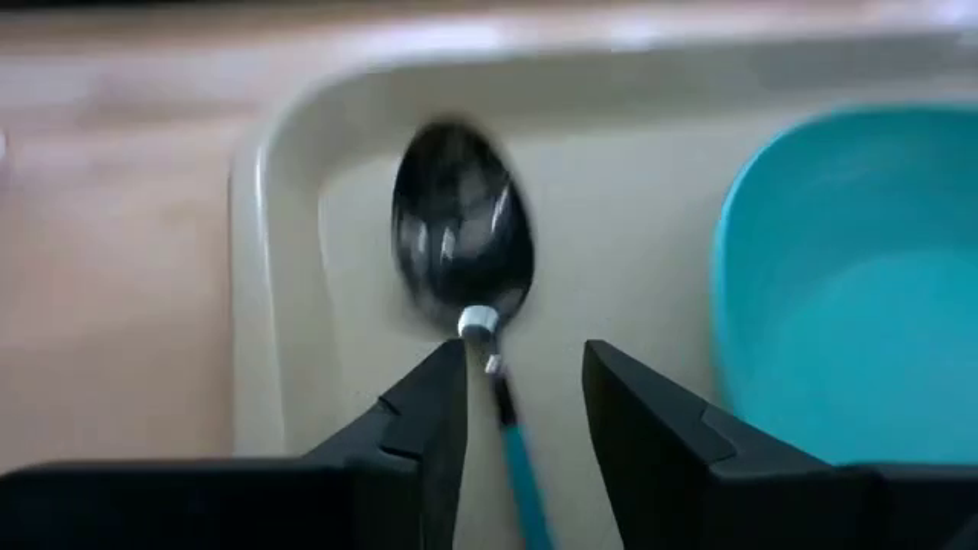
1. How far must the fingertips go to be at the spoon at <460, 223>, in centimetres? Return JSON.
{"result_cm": 6}
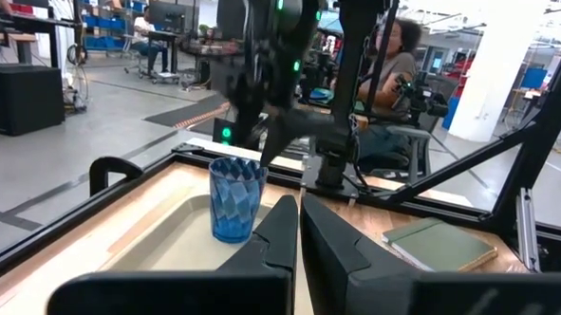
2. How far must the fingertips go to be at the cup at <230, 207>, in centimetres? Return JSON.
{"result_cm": 33}
